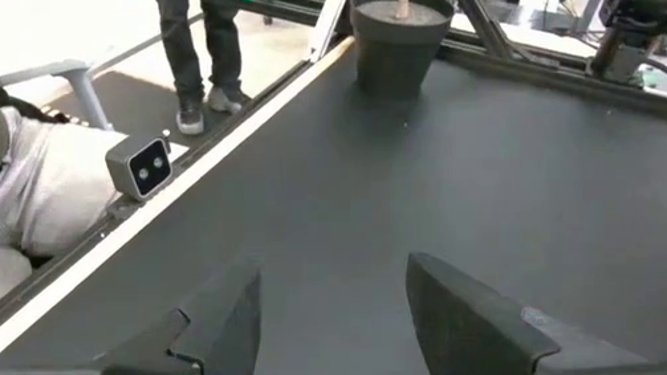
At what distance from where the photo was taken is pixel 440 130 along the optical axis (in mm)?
503

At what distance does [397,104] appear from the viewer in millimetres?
541

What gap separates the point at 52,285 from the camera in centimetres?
30.3

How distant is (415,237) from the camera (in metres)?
0.372

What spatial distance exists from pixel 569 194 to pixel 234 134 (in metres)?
0.343

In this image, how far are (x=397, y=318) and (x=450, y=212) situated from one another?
129 millimetres

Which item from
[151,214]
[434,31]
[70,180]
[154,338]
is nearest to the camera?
[154,338]

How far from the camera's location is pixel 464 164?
45.7cm

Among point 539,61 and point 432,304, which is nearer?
point 432,304

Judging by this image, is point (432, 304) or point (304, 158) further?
point (304, 158)

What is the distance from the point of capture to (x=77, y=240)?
0.336 meters

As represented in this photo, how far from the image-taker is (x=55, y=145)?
611 mm

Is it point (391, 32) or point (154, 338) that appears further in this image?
point (391, 32)

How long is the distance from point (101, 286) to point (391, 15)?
0.424 meters

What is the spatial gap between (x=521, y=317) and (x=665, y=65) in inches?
24.69

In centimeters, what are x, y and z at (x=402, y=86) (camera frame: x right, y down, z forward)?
(8.3, -12.2, 53.8)

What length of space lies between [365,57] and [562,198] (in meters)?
0.266

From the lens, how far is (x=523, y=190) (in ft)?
1.420

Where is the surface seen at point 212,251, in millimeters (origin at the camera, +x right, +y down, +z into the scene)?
(-98, 51, 342)

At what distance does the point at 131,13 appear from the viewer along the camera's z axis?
2845 mm

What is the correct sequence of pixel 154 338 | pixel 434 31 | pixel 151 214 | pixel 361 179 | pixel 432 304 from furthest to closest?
pixel 434 31 > pixel 361 179 > pixel 151 214 > pixel 432 304 > pixel 154 338

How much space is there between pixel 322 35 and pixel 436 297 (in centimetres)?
57.3

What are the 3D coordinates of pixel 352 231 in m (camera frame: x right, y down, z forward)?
(0.015, 0.038, 0.372)
